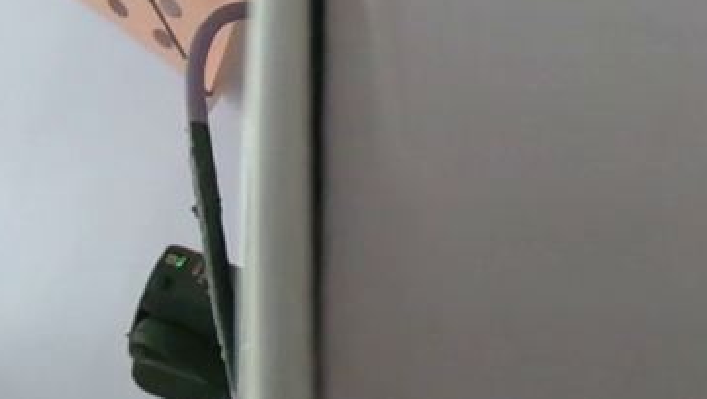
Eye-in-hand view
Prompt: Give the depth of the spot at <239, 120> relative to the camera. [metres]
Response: 0.758

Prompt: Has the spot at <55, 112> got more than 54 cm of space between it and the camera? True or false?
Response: true

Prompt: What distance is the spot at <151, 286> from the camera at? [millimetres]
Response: 377

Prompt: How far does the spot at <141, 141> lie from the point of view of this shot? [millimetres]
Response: 772

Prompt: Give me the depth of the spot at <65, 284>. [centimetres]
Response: 81.8

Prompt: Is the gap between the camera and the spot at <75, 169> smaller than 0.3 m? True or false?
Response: false

